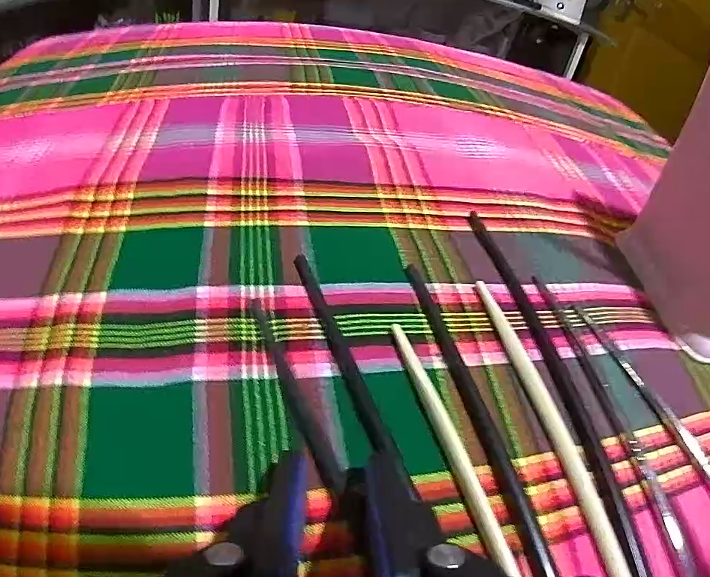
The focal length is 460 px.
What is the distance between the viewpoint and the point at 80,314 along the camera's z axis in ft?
0.468

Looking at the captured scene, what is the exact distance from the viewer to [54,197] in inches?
7.20

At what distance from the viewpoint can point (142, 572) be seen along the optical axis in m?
0.093

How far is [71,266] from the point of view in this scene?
0.157 m

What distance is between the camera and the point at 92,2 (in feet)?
2.910

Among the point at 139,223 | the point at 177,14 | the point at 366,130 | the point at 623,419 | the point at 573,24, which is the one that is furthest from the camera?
the point at 573,24

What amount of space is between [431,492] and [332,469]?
3.0 cm

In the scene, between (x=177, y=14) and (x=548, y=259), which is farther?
(x=177, y=14)

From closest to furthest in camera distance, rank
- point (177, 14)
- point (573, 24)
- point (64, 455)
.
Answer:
point (64, 455) < point (177, 14) < point (573, 24)

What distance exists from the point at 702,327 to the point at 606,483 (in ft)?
0.383

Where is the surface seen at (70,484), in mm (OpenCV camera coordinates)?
(-81, 53, 104)

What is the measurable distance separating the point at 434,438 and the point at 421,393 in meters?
0.016

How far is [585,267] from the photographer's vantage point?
216mm

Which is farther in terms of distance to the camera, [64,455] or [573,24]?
[573,24]

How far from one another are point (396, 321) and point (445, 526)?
7.5 centimetres

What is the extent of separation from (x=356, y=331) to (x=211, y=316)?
0.166 ft

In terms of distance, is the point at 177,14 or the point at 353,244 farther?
the point at 177,14

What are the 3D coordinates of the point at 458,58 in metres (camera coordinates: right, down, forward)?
(0.113, -0.255, 0.456)

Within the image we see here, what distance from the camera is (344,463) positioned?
12.7cm

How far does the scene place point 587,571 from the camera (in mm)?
111

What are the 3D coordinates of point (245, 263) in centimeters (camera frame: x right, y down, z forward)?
(-4.2, -1.0, 17.4)

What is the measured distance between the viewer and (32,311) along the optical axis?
139 millimetres

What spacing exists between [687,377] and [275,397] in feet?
0.624
